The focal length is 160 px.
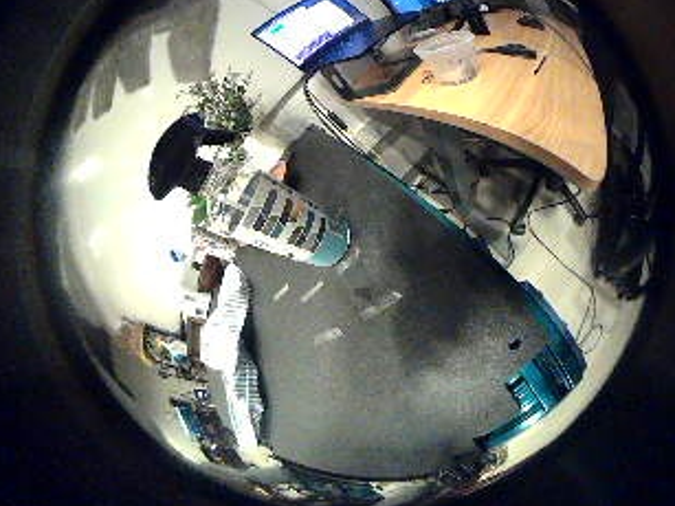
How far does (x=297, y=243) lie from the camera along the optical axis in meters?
0.162

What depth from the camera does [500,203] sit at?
1.943ft

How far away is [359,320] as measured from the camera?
0.171 m

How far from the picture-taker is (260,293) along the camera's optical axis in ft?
1.134

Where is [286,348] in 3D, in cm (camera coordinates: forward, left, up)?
(23.9, 7.7, -14.8)

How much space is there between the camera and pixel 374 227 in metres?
0.187

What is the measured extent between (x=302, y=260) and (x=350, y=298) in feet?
0.226

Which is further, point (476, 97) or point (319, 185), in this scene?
point (319, 185)

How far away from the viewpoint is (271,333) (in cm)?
27.8

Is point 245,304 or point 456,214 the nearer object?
point 245,304

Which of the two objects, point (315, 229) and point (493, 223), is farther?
point (493, 223)

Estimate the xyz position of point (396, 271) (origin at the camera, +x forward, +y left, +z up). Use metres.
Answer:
(0.156, -0.056, -0.020)

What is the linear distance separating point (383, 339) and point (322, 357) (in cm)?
8.7

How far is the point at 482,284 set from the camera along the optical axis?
100mm

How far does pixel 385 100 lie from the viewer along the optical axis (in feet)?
0.849

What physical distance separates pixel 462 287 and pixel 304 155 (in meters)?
0.492

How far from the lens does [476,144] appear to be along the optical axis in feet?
2.242

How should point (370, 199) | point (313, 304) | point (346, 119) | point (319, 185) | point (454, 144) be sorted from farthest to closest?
1. point (346, 119)
2. point (454, 144)
3. point (319, 185)
4. point (313, 304)
5. point (370, 199)

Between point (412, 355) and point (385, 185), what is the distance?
18.5 cm

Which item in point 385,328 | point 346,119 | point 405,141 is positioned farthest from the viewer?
point 405,141

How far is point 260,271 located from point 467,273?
38.6cm

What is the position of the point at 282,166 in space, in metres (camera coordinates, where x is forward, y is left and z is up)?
(0.410, 0.160, 0.234)

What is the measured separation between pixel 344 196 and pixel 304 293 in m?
0.155
